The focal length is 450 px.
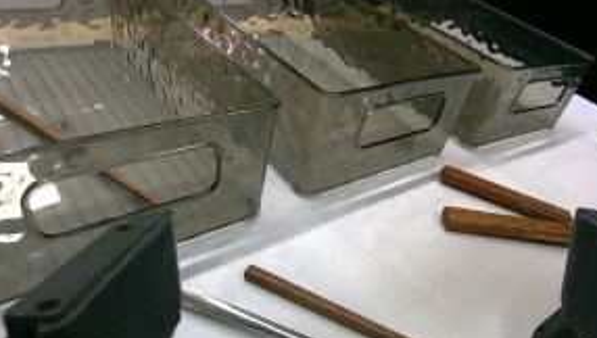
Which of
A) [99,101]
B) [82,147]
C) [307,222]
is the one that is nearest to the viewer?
[82,147]

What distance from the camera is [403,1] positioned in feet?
1.97

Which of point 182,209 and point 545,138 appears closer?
point 182,209

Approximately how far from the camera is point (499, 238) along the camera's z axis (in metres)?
0.29

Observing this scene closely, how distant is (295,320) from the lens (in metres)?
0.22

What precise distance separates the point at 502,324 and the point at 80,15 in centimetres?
39.8

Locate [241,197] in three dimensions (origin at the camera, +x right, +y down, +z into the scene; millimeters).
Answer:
(-31, 16, 254)

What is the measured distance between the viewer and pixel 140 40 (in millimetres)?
364

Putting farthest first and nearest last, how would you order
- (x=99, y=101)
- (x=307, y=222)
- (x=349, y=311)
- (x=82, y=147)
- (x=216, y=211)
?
(x=99, y=101) > (x=307, y=222) > (x=216, y=211) > (x=349, y=311) > (x=82, y=147)

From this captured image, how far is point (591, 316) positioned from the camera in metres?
0.08

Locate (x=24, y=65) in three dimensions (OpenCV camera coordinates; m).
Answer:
(-0.208, -0.078, 0.368)

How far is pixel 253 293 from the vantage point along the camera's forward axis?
0.746 feet

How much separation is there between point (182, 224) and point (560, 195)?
29.8 cm

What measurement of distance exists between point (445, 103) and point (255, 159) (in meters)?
0.16

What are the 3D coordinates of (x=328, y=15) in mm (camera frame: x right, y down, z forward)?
(32, -156, 472)

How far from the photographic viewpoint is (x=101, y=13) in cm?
41.0

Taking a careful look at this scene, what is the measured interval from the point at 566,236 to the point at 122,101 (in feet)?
1.09

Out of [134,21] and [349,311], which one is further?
[134,21]

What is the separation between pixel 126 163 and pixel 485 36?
0.45 metres

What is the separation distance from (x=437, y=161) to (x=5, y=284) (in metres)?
0.29

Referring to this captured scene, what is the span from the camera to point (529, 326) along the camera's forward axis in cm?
23.6

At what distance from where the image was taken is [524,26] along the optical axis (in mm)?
473

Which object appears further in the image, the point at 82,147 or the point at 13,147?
the point at 13,147
